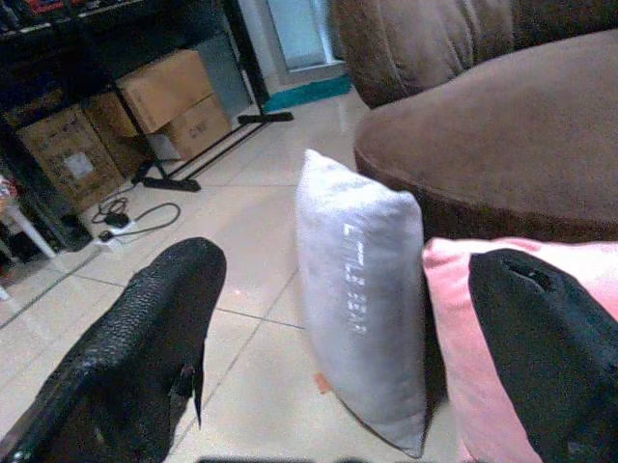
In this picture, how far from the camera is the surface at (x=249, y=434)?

69.0 cm.

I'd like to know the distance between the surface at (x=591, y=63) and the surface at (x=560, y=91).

9.4 cm.

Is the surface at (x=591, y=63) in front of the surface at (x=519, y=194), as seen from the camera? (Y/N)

N.

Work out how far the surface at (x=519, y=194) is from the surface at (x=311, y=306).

31.6 cm.

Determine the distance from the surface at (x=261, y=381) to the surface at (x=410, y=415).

31.7 cm.

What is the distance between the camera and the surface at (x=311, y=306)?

58.5 cm.

